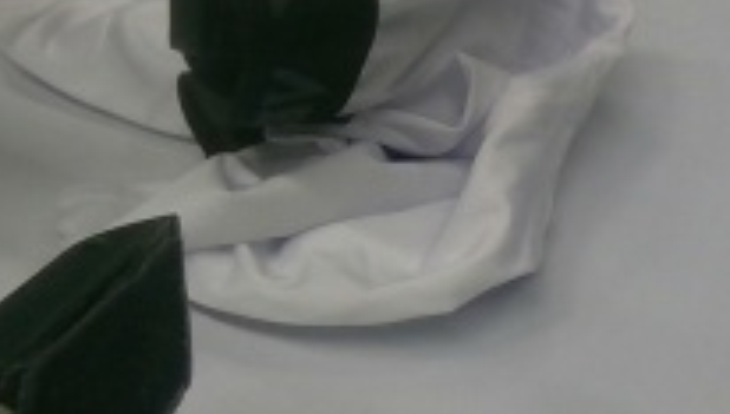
Q1. I need to know which of the spot at pixel (646,125) and the spot at pixel (341,37) is farther from the camera.
A) the spot at pixel (341,37)
B) the spot at pixel (646,125)
A1. B) the spot at pixel (646,125)

Q2. Please compute the straight-line distance between the spot at pixel (97,150) and the spot at pixel (604,242).
A) 19.9 cm
B) 28.7 cm
A2. A) 19.9 cm

Q3. Looking at this photo, what's the depth of the spot at pixel (490,171)?
A) 45.2 cm
B) 21.4 cm
A3. B) 21.4 cm

Q4. Find the real distance, not the image one, between the spot at pixel (533,277) and the spot at pixel (341,37).
A) 6.3 cm
B) 9.5 cm
A4. B) 9.5 cm

Q5. How far away from the viewer does the spot at pixel (689,111) sit?
A) 15.4 cm
B) 28.9 cm
A5. B) 28.9 cm

Q6. what is distance between the spot at pixel (490,171) and the spot at pixel (689,111)
A) 12.0 cm
B) 8.0 cm
A6. A) 12.0 cm

Q7. Which sits closer to the camera, the spot at pixel (97,150) or the spot at pixel (604,242), in this frame?
A) the spot at pixel (604,242)
B) the spot at pixel (97,150)
A7. A) the spot at pixel (604,242)

Q8. What's the depth to the spot at pixel (533,277)?
A) 43.0 cm
B) 12.5 cm
C) 23.2 cm
A8. C) 23.2 cm

